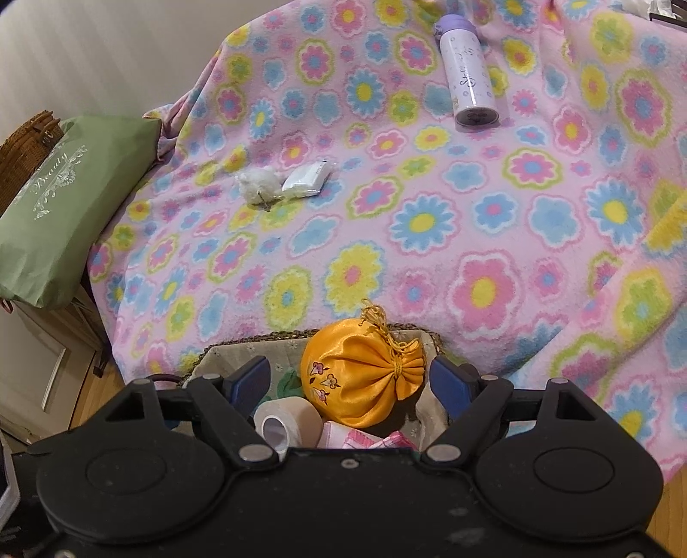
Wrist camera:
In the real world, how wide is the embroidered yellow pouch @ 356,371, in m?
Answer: 0.076 metres.
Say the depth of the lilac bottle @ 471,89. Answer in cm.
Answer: 34.6 centimetres.
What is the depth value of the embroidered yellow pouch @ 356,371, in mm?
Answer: 217 millimetres.
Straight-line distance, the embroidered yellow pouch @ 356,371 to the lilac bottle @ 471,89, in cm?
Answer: 37.4 centimetres.
